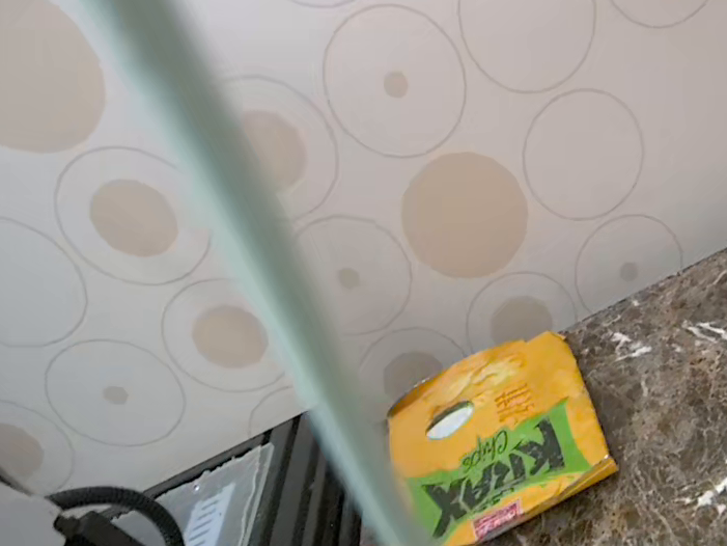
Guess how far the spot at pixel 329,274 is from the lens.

The camera is 63.7 cm from the spot at pixel 329,274.

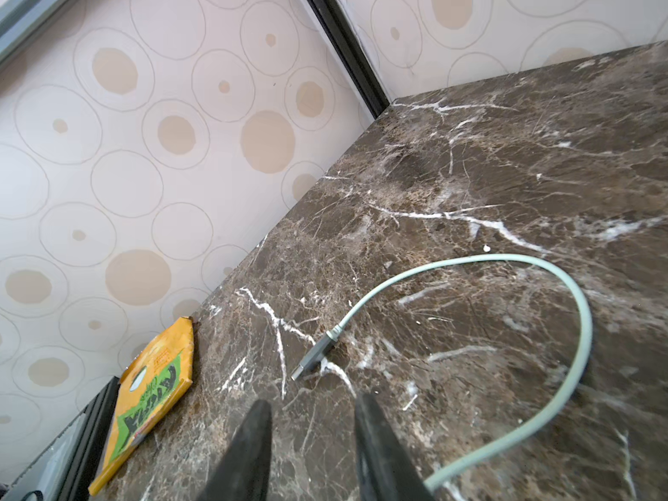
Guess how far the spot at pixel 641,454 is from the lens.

The camera is 12.4 cm from the spot at pixel 641,454.

